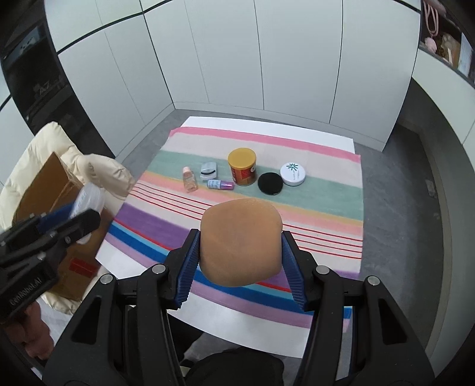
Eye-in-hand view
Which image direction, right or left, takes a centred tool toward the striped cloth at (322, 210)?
Right
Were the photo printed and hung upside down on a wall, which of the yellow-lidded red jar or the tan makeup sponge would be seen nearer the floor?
The yellow-lidded red jar
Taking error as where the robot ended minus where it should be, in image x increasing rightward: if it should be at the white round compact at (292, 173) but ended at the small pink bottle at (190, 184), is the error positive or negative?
Negative
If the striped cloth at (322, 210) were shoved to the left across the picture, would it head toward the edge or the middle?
The middle
